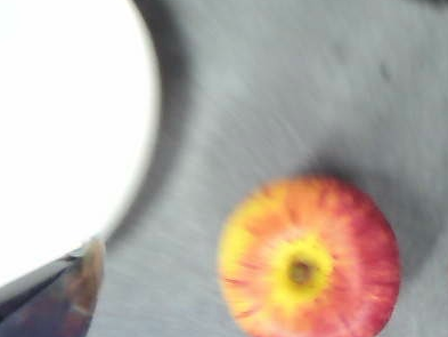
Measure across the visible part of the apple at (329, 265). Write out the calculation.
Real size: about 6.7 cm
Edges: (220, 282), (398, 255)
Size in the image = sqrt((398 - 220)^2 + (282 - 255)^2) = 180 px
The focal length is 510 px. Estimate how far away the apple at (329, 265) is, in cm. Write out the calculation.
Depth = focal length * real size / size in the image = 510 * 6.7 / 180 = 19.0 cm
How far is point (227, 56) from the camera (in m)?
0.276
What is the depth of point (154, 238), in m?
0.263
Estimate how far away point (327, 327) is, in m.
0.182
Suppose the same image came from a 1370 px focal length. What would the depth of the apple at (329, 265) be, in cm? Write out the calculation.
Depth = focal length * real size / size in the image = 1370 * 6.7 / 180 = 51.0 cm
